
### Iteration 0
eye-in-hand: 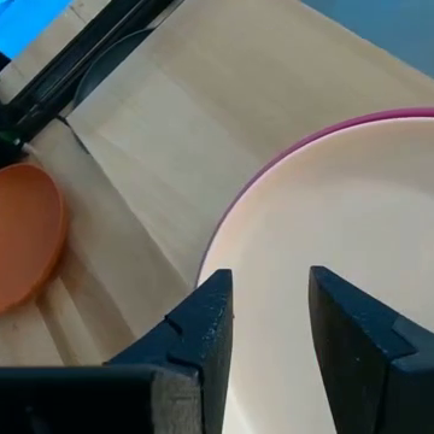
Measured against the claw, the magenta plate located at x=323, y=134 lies right.
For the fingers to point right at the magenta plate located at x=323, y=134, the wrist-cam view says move up.

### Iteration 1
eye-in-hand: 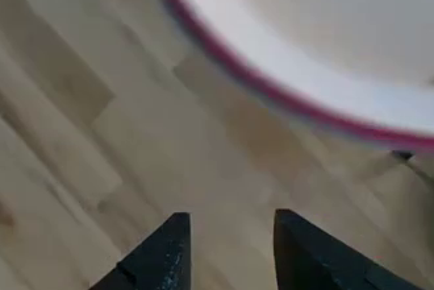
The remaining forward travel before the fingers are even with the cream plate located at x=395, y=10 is 35 mm.
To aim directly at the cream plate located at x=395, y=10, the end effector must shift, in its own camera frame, up.
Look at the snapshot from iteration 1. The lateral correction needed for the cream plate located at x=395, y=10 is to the right.
